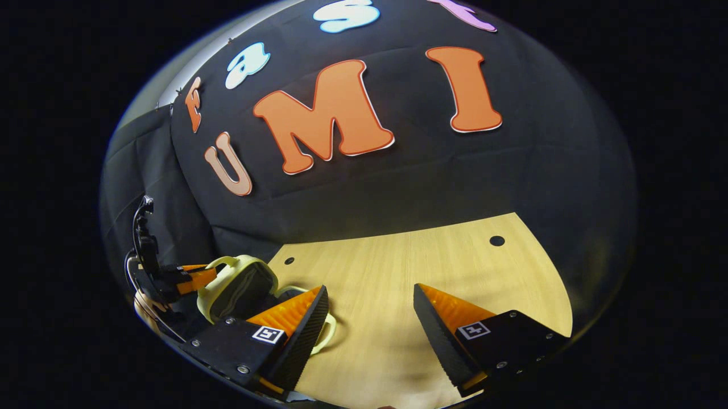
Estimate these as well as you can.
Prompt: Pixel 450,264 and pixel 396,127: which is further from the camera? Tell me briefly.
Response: Pixel 450,264 is the farther one.

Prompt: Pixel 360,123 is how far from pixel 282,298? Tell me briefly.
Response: Close to 639 millimetres.

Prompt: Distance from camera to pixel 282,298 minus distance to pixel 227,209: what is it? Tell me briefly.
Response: Close to -197 millimetres.

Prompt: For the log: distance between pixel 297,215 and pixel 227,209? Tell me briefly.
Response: Around 394 millimetres.

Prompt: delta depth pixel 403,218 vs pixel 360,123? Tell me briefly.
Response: Close to 213 millimetres.

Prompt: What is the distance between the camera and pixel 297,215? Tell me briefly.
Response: Around 681 millimetres.

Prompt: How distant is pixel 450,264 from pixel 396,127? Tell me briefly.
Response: I'd say 459 millimetres.

